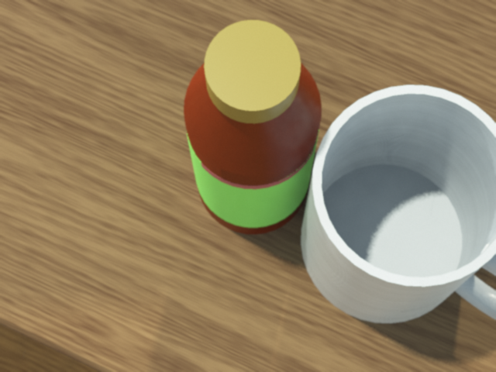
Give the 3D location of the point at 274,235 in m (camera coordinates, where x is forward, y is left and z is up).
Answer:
(0.483, -0.011, -0.021)

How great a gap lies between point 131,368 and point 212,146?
0.431ft

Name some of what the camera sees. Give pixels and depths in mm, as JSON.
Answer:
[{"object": "bottle", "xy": [253, 127], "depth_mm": 365}]

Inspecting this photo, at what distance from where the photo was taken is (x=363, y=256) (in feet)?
1.563

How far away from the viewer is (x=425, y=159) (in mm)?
464

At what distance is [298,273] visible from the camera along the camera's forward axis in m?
0.479

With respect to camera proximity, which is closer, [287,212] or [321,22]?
[287,212]

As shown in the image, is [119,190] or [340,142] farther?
[119,190]

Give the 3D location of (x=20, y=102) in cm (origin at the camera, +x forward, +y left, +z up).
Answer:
(49.8, 10.1, 3.7)

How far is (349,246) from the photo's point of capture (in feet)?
1.567

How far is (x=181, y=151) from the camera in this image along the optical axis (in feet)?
1.616

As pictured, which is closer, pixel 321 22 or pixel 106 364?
pixel 106 364

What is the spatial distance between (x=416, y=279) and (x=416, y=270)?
98 mm

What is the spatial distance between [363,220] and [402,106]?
0.276 feet

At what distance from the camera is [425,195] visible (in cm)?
48.3

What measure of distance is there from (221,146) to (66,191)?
0.132 meters

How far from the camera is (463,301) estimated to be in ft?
1.561

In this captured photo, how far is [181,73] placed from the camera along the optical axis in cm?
50.1
